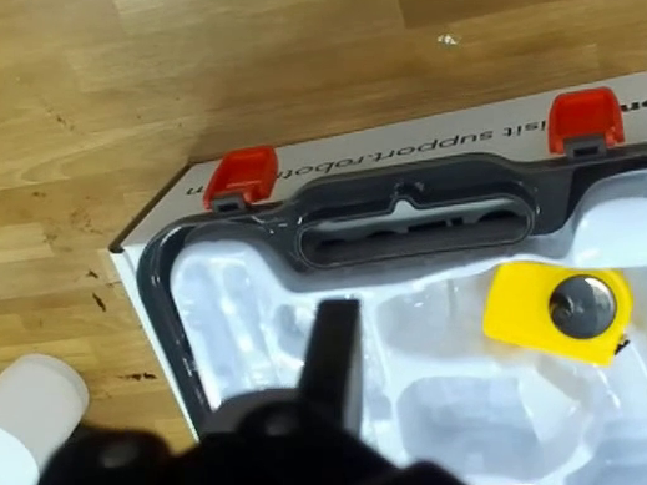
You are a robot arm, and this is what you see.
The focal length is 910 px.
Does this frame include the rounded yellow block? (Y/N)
Y
